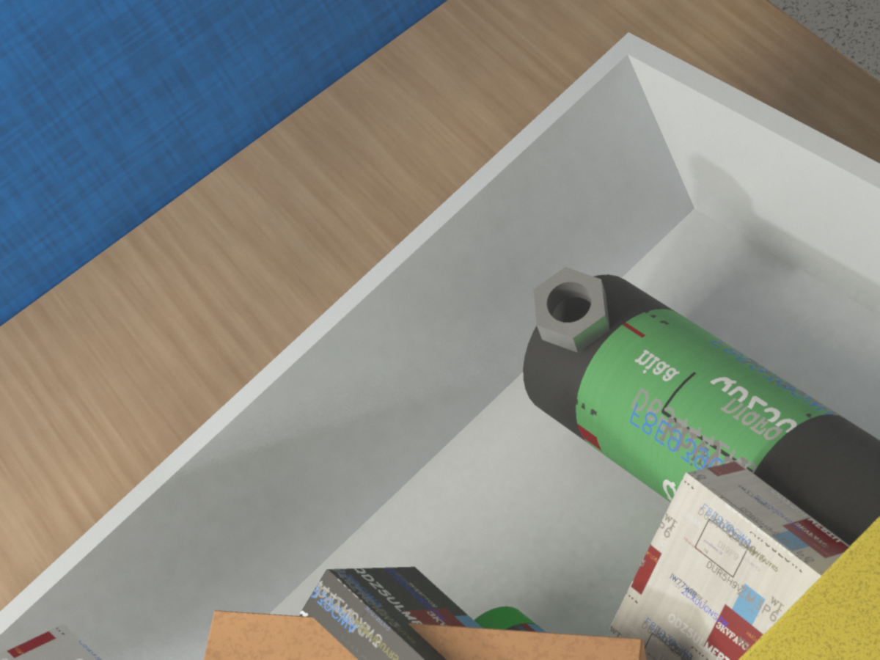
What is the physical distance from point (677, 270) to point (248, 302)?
25.4 centimetres

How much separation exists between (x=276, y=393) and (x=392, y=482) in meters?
0.105

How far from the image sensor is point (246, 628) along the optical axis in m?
0.999

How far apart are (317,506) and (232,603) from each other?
0.063m

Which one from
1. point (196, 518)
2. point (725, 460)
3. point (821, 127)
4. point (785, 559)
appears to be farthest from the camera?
point (821, 127)

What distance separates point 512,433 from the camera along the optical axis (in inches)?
46.75

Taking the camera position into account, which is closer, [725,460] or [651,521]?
[725,460]

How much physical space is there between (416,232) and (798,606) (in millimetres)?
301

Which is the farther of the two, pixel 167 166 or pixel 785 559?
pixel 167 166

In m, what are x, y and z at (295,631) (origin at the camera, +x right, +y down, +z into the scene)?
(-0.061, 0.127, 0.995)

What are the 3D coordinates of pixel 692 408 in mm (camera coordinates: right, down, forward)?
(113, 35, 1057)

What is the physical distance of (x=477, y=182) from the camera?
1137 mm

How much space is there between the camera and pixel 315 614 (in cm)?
99.7

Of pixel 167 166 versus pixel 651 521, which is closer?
pixel 651 521

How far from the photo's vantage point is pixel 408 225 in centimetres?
131.3

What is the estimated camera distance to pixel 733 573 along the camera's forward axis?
0.975m

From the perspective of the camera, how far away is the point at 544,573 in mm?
1125

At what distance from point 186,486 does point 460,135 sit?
13.11 inches

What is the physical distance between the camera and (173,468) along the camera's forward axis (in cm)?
109.2

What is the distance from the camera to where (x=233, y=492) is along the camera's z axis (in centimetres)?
111.9

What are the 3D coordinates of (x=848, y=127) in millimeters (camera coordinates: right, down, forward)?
(214, -107, 1238)

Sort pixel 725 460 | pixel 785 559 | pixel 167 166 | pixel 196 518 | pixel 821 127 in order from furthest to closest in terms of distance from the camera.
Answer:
1. pixel 167 166
2. pixel 821 127
3. pixel 196 518
4. pixel 725 460
5. pixel 785 559

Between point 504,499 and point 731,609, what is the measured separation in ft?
0.683
